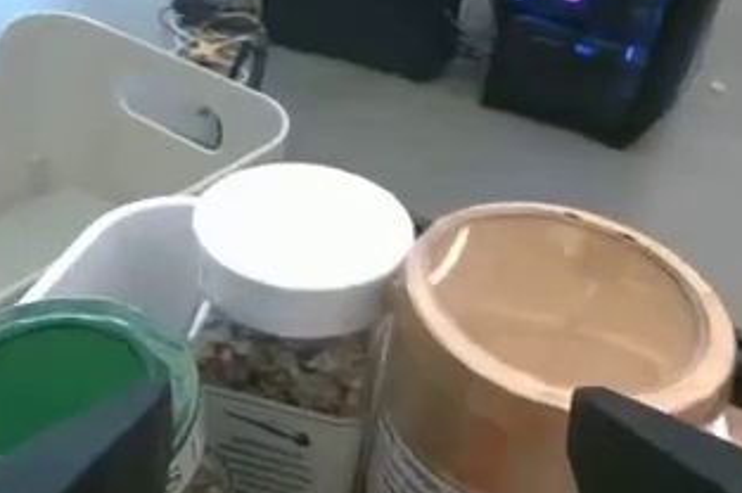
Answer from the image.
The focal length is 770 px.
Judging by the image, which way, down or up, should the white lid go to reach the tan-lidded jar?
Down
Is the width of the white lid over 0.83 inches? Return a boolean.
True
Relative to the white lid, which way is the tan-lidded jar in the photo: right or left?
Right
